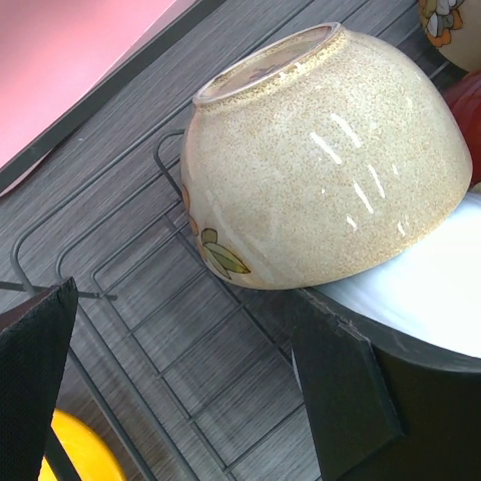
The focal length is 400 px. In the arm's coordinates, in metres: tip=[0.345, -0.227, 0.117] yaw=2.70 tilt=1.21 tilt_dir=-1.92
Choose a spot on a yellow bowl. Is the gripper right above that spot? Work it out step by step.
Yellow bowl: at (94, 461)
Going straight down, the gripper lands at: (222, 322)
Gap right in the picture ≈ -0.057 m
Gap up in the picture ≈ -0.071 m
Picture right, in the arm's axes = (cos(yaw), sin(yaw)) = (cos(2.70), sin(2.70)) = (-0.904, 0.427)
Picture up, in the arm's axes = (-sin(yaw), cos(yaw)) = (-0.427, -0.904)
Move = gap right × picture right + gap up × picture up = -0.057 × (-0.904, 0.427) + (-0.071) × (-0.427, -0.904) = (0.082, 0.040) m
New position = tip + move = (0.345, -0.227) + (0.082, 0.040) = (0.427, -0.187) m
Distance to move = √(0.082² + 0.040²) = 0.091 m
Lined up (within 0.02 m)? 0.091 ≥ 0.02, so no
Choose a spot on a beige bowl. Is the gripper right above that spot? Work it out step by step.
Beige bowl: at (326, 155)
Going straight down, the gripper lands at: (222, 322)
Gap right in the picture ≈ 0.051 m
Gap up in the picture ≈ 0.031 m
Picture right, in the arm's axes = (cos(yaw), sin(yaw)) = (cos(2.70), sin(2.70)) = (-0.904, 0.427)
Picture up, in the arm's axes = (-sin(yaw), cos(yaw)) = (-0.427, -0.904)
Move = gap right × picture right + gap up × picture up = 0.051 × (-0.904, 0.427) + 0.031 × (-0.427, -0.904) = (-0.059, -0.006) m
New position = tip + move = (0.345, -0.227) + (-0.059, -0.006) = (0.286, -0.233) m
Distance to move = √((-0.059)² + (-0.006)²) = 0.059 m
Lined up (within 0.02 m)? 0.059 ≥ 0.02, so no
